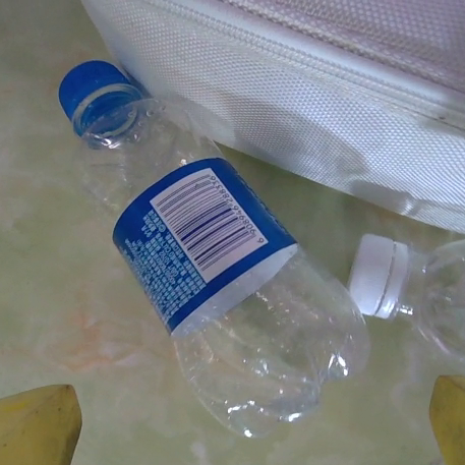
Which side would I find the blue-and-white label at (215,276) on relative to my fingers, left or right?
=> left
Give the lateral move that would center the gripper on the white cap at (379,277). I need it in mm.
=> right: 48 mm
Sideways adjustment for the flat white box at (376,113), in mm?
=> right: 36 mm
